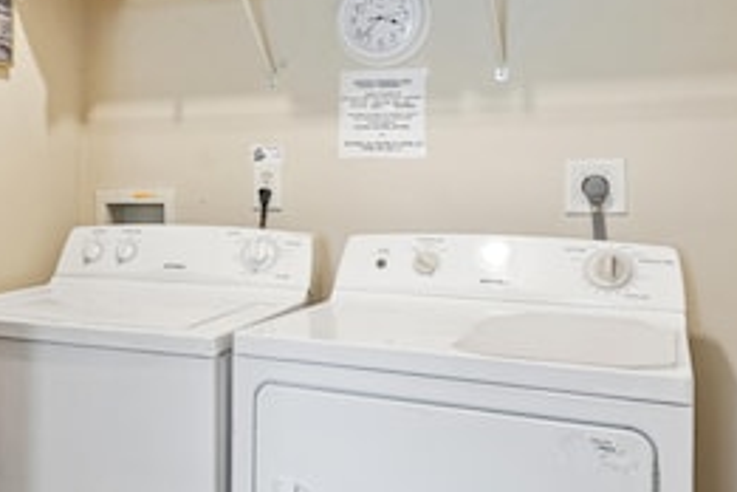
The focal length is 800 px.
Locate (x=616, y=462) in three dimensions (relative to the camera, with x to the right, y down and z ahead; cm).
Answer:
(35, 32, 135)

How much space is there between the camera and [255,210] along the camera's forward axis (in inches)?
88.4

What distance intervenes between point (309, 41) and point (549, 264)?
2.81 ft

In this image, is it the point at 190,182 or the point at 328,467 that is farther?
the point at 190,182

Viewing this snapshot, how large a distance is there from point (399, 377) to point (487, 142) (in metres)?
0.89

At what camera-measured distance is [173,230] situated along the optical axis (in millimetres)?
2119

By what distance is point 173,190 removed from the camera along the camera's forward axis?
7.56 ft

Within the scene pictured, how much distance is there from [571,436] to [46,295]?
51.3 inches

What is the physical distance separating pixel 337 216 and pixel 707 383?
36.0 inches

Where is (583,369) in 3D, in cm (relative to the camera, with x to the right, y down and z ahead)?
(31, 18, 137)

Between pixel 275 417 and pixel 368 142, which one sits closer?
pixel 275 417

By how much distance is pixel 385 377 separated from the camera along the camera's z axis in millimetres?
1424

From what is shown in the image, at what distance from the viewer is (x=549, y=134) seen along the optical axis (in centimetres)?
210

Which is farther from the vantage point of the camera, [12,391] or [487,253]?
[487,253]

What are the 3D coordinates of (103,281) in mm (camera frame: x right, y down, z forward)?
(-738, 101, 2125)

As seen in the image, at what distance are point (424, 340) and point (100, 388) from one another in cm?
62

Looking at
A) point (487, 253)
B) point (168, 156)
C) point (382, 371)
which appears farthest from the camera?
point (168, 156)

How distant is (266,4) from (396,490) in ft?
4.57

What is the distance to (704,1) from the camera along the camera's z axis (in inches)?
79.5

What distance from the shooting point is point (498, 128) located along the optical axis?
2.12m

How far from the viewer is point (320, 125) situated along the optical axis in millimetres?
2207

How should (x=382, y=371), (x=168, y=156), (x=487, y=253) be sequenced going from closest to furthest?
(x=382, y=371)
(x=487, y=253)
(x=168, y=156)

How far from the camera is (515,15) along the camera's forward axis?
210 centimetres
